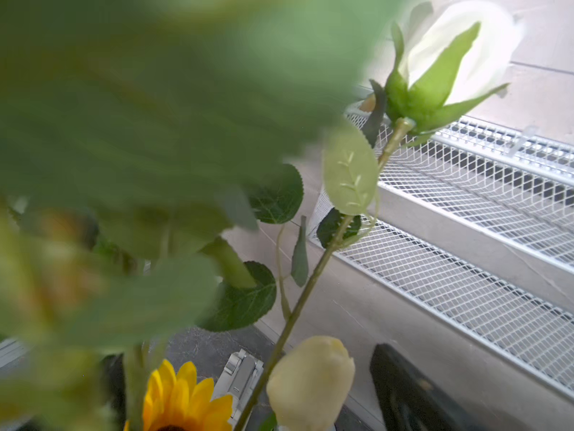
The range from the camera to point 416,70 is 12.5 cm.
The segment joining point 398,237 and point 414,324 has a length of 13.5 cm.
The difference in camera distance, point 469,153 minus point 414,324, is -9.6 cm.
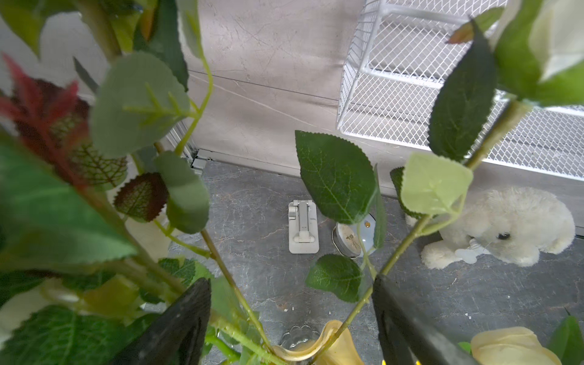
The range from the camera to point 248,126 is 44.9 cm.
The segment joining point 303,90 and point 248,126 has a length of 16.0 cm.
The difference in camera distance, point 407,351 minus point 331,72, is -23.0 cm.
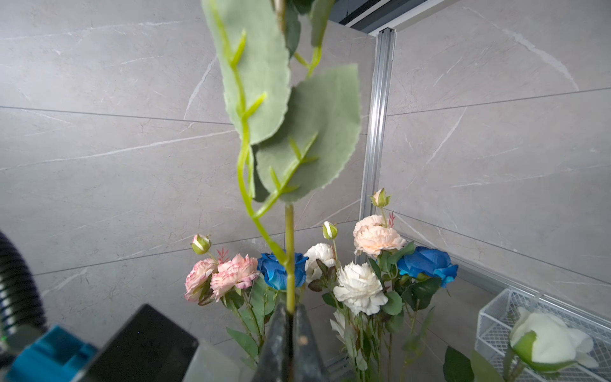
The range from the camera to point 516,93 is 37.3 cm.
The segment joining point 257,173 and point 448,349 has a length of 43.9 cm.
